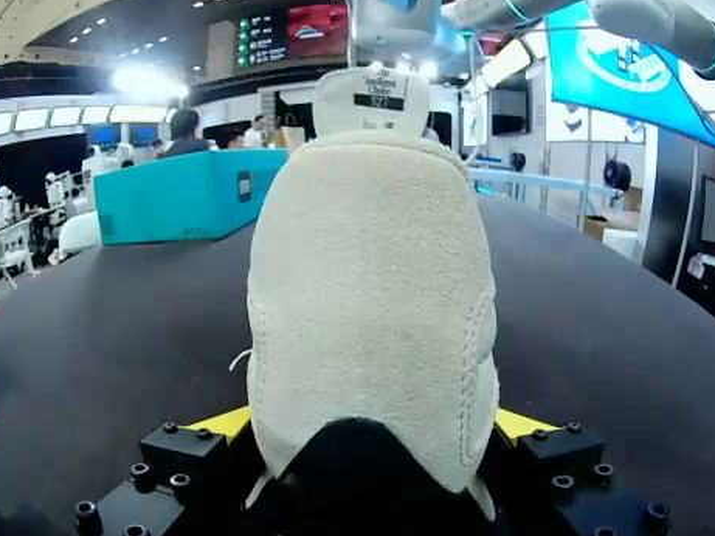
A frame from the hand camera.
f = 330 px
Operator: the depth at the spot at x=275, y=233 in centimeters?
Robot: 7.6
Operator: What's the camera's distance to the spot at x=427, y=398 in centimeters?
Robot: 6.4
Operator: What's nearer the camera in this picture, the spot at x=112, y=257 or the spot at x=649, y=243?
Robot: spot at x=112, y=257
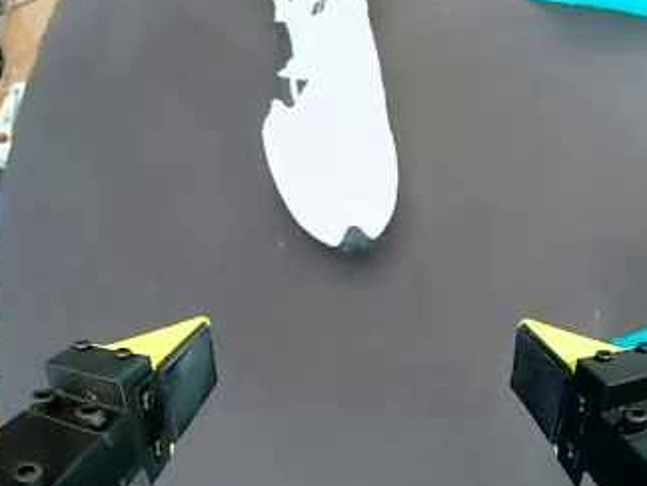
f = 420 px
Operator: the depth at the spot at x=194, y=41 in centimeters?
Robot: 41.2
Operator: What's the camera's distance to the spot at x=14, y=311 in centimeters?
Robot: 36.4
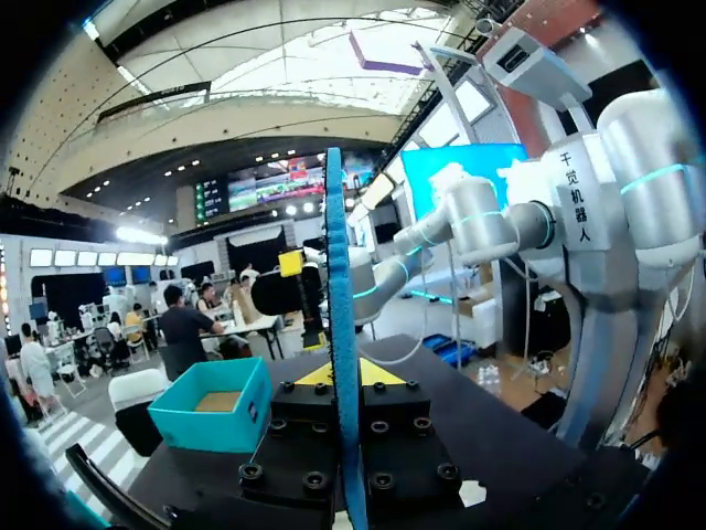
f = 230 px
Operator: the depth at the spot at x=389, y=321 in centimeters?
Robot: 389.7
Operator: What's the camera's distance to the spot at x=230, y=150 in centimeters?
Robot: 498.3
